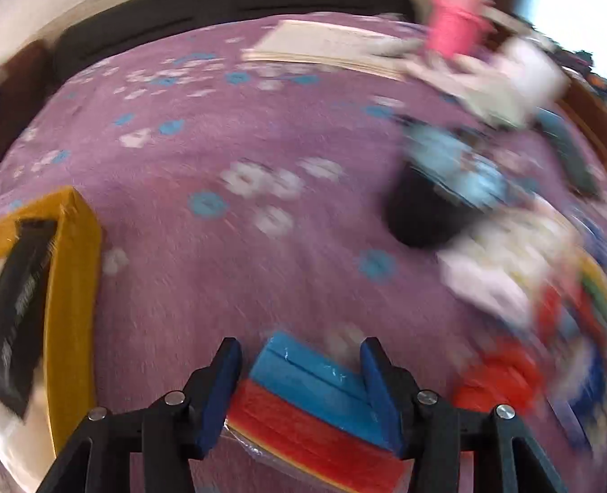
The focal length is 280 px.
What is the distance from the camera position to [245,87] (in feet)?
0.798

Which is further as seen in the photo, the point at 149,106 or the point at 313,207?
the point at 149,106

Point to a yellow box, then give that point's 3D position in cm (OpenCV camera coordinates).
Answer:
(73, 284), at (-12.5, 1.7, 11.1)

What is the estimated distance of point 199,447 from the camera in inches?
2.19

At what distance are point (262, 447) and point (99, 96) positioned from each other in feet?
1.446

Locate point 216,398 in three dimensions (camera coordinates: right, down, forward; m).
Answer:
(-0.029, 0.049, 0.077)

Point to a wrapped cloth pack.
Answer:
[316,410]

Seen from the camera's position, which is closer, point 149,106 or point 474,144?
point 474,144

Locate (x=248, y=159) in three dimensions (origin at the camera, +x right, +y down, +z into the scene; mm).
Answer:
(-38, -61, 185)

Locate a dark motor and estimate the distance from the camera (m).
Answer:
(428, 203), 0.129 m

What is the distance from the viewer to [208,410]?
2.72 inches

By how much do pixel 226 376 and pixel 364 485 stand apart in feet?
0.223

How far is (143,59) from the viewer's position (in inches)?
12.77

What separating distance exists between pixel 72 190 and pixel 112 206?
44 millimetres

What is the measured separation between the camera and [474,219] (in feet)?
0.409

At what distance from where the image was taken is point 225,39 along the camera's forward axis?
335 mm

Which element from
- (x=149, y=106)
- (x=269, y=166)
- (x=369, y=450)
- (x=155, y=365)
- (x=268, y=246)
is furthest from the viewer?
(x=149, y=106)

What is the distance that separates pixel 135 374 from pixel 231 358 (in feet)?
0.209

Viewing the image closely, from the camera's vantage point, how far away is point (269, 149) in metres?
0.192

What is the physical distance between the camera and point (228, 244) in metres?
0.153

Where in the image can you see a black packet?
(17,311)
